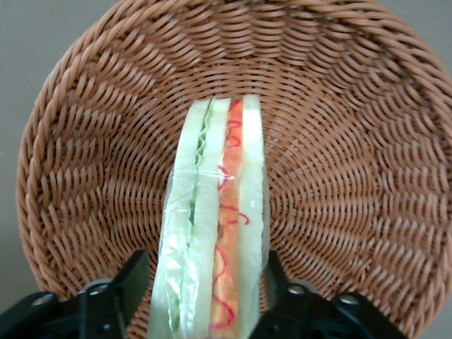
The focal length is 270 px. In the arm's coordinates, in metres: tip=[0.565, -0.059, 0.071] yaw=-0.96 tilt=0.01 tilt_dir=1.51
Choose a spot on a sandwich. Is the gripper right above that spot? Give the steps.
Sandwich: pixel (215, 225)
Where the gripper would land: (207, 260)
Gap right in the image: about 0.006 m
Gap up in the image: about 0.031 m
Image right, in the arm's axes = (cos(yaw), sin(yaw)) = (cos(-0.96), sin(-0.96)) = (0.574, -0.819)
Image up, in the arm's axes = (-sin(yaw), cos(yaw)) = (0.819, 0.574)
Move = gap right * image right + gap up * image up = 0.006 * (0.574, -0.819) + 0.031 * (0.819, 0.574) = (0.029, 0.013) m
Goal = tip + move = (0.565, -0.059) + (0.029, 0.013) = (0.594, -0.046) m
Length of the move = sqrt(0.029^2 + 0.013^2) = 0.032 m
Lined up (within 0.02 m)? 0.032 >= 0.02, so no
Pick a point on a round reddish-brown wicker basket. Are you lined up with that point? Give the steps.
Round reddish-brown wicker basket: pixel (340, 141)
Where the gripper would land: (207, 260)
Gap right in the image: about 0.097 m
Gap up in the image: about 0.067 m
Image right, in the arm's axes = (cos(yaw), sin(yaw)) = (cos(-0.96), sin(-0.96)) = (0.574, -0.819)
Image up, in the arm's axes = (-sin(yaw), cos(yaw)) = (0.819, 0.574)
Move = gap right * image right + gap up * image up = 0.097 * (0.574, -0.819) + 0.067 * (0.819, 0.574) = (0.111, -0.041) m
Goal = tip + move = (0.565, -0.059) + (0.111, -0.041) = (0.676, -0.100) m
Length of the move = sqrt(0.111^2 + (-0.041)^2) = 0.118 m
Lined up (within 0.02 m)? 0.118 >= 0.02, so no
